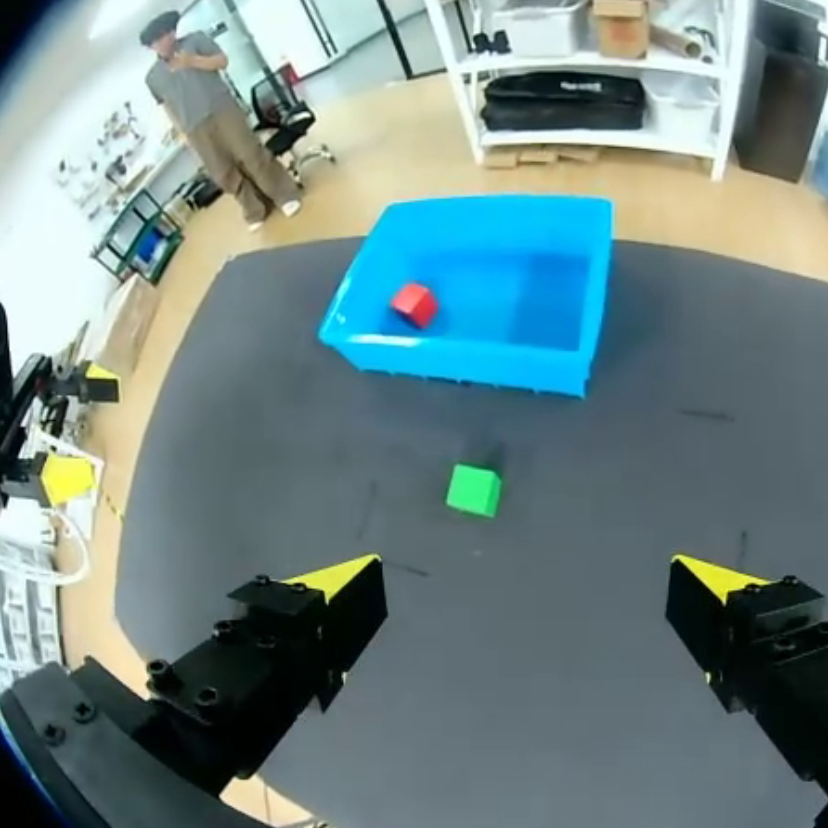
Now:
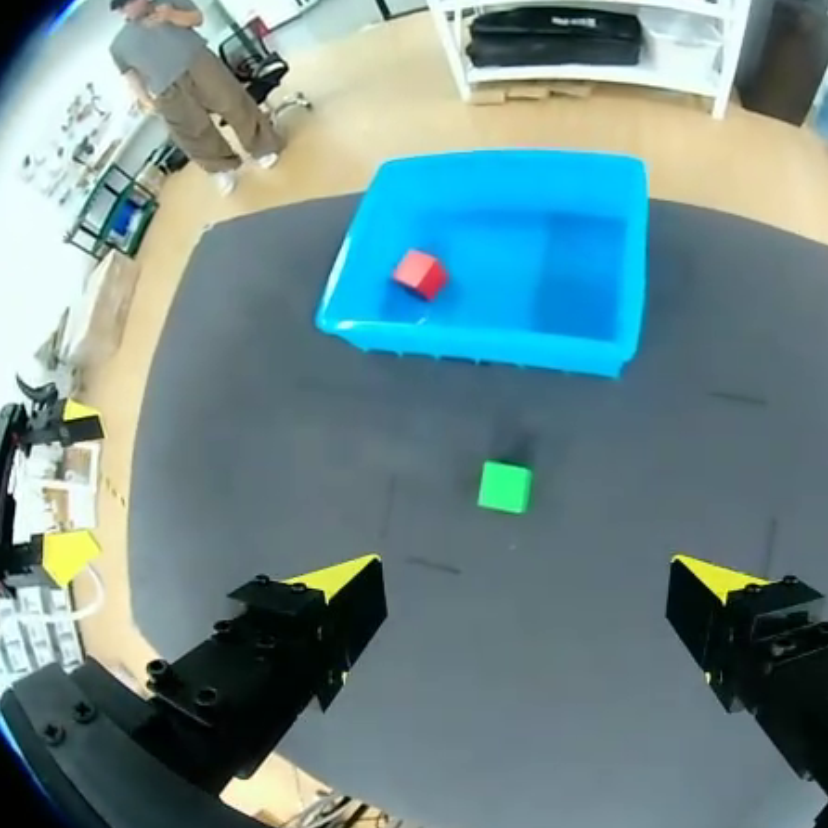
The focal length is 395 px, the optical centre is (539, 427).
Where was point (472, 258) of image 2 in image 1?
[461, 292]
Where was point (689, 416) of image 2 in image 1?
[655, 430]
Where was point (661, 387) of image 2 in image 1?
[628, 403]
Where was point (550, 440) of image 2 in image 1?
[520, 450]
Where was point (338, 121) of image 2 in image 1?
[360, 176]
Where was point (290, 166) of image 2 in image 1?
[311, 212]
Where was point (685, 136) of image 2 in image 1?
[685, 194]
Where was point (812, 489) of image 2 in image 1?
[786, 500]
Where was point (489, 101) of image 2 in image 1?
[501, 164]
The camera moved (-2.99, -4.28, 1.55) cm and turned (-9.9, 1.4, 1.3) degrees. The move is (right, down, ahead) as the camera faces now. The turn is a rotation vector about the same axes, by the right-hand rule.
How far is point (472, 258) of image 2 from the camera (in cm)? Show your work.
Match in image 1: (461, 292)
Lens distortion: too large to triangulate
Estimated depth ≈ 31.7 cm
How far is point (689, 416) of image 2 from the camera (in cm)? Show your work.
Match in image 1: (655, 430)
Lens distortion: small
Without the rotation = (655, 430) rotated by (9.9, -1.4, -1.3) degrees = (645, 359)
Parallax in y = 359 − 416 = -57 px
Pixels from centre = 359 − 427 = -68 px
Depth = (focal length × move down − pixels from centre × move ahead) / parallax = (395 × (-4.28) − (-68) × 1.55) / (-57) = (-1690.6 − (-105.4)) / (-57) = -1585.2 / (-57) = 27.8 cm
